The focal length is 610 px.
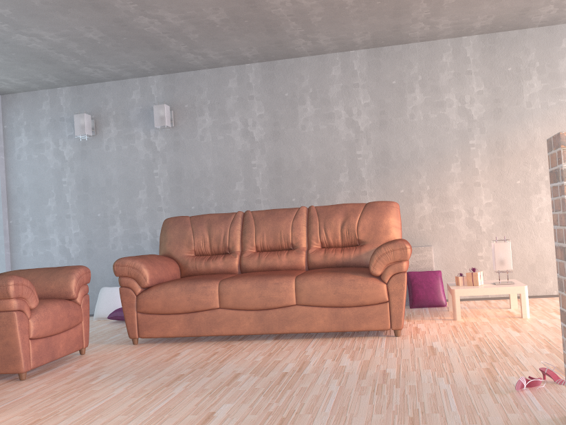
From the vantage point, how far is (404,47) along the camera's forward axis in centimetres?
586

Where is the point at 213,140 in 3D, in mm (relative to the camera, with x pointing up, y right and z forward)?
(732, -709, 6214)

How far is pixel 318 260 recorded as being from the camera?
15.8ft

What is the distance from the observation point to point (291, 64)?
6.07 meters

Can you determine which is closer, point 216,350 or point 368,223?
point 216,350

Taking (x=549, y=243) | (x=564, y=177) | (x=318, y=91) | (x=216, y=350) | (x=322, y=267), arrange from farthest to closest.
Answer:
(x=318, y=91) → (x=549, y=243) → (x=322, y=267) → (x=216, y=350) → (x=564, y=177)

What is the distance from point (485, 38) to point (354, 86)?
4.18 ft

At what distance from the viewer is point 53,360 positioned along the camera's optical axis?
3832mm

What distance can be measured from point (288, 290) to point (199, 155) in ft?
8.04

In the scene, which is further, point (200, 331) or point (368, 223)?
point (368, 223)

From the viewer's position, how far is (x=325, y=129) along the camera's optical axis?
19.7 ft

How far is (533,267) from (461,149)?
1265mm

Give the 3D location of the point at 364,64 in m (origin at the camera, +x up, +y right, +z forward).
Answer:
(1.43, 0.79, 5.93)

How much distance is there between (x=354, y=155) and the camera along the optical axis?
234 inches

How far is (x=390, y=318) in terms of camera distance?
414cm

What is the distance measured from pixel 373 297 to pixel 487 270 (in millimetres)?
2011

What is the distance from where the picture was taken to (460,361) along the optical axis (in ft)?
10.9

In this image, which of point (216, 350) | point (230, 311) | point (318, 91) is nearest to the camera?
point (216, 350)

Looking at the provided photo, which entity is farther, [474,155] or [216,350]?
[474,155]

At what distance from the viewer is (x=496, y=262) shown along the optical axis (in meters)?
4.76

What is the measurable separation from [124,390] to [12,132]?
4.49 meters

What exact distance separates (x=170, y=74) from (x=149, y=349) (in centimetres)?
315

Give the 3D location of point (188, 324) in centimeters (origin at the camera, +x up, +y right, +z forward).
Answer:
(-81, -68, 441)
